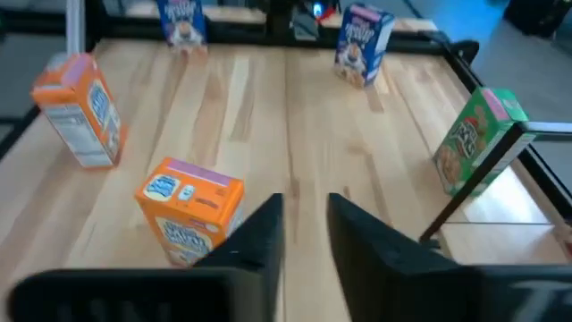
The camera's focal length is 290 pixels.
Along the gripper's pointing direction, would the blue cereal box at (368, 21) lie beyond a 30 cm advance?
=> Yes
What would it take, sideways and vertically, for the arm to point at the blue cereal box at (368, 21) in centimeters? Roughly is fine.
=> About 12 cm to the right and 10 cm up.
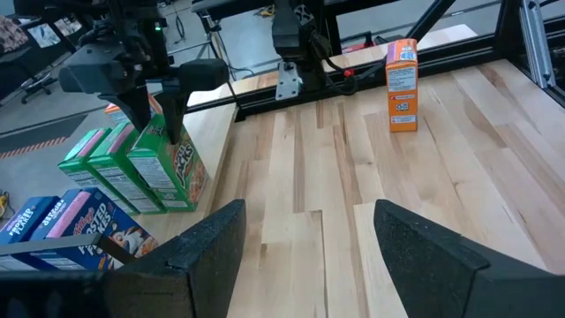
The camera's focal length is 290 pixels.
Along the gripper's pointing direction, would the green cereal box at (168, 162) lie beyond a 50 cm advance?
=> No
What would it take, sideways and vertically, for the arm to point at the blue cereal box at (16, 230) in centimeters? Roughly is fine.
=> About 28 cm to the left and 11 cm down.
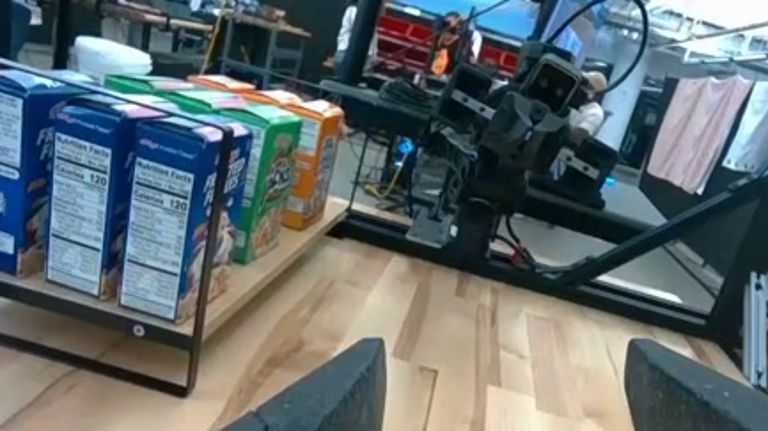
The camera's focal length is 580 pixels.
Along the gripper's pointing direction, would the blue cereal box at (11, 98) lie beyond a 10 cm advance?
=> Yes
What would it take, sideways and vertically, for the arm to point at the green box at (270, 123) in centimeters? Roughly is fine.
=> About 16 cm to the left and 0 cm up.
